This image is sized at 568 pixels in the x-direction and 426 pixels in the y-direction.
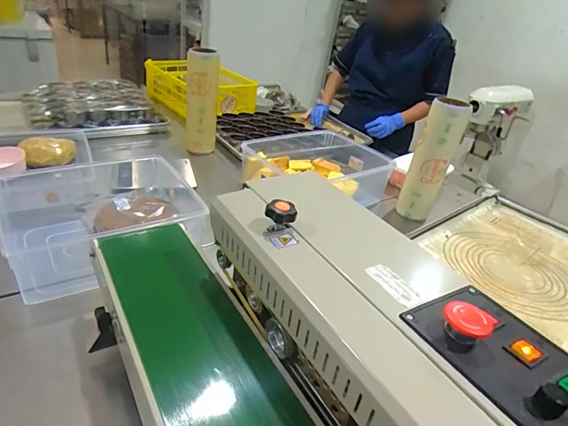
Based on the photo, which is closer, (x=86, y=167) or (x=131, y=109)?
(x=86, y=167)

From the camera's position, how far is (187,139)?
4.134ft

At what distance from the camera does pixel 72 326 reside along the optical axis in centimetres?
61.6

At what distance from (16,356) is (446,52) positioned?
1624mm

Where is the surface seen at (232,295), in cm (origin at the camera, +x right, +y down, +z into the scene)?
(-7.4, 11.8, 55.2)

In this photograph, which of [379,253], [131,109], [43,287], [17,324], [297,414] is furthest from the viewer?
[131,109]

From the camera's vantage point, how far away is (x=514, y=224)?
1160mm

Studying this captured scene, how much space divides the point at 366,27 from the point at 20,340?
167.5 cm

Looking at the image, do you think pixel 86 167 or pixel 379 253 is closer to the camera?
pixel 379 253

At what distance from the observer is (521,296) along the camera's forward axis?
2.881ft

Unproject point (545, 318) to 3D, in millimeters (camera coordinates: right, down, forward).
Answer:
(510, 207, 822)

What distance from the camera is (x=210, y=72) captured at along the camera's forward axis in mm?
1158

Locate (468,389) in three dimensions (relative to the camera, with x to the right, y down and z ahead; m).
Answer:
(0.147, 0.142, 0.330)

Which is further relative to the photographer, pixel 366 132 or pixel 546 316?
pixel 366 132

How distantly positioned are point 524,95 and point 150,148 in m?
2.258

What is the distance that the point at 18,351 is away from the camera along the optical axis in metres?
0.569

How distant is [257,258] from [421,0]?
57.73 inches

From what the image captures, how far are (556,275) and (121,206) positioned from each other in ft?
3.327

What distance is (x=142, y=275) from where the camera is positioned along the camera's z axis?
562 millimetres

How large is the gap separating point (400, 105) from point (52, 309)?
1.449 meters

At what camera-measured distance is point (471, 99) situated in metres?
2.394

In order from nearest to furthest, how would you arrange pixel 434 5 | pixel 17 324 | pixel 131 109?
pixel 17 324
pixel 131 109
pixel 434 5

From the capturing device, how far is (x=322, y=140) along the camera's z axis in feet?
4.512
